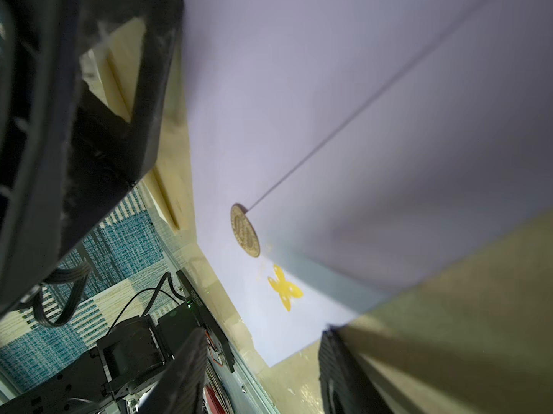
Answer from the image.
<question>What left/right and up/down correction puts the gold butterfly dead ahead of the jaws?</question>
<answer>Approximately 1.0 cm to the right and 0.4 cm up.</answer>
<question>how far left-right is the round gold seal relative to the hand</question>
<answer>Close to 1.1 cm to the left.</answer>
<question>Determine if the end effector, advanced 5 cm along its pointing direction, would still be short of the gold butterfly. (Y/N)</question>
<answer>N.</answer>
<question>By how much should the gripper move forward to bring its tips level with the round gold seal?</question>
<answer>About 4.6 cm.</answer>
